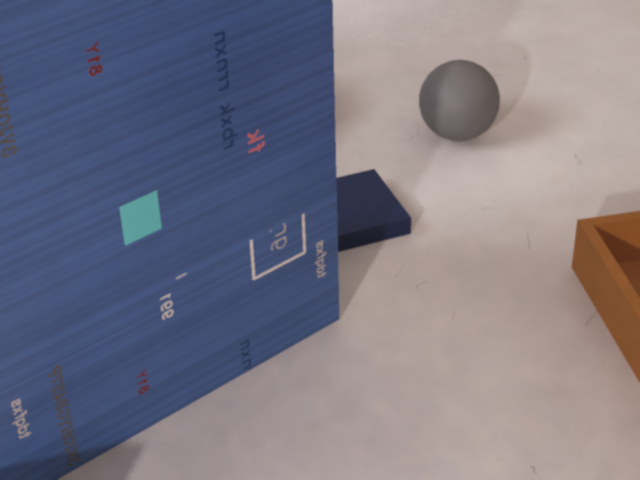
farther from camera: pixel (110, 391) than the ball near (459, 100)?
no

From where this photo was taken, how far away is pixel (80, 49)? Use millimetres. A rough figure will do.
401

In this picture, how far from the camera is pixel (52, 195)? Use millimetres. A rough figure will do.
421

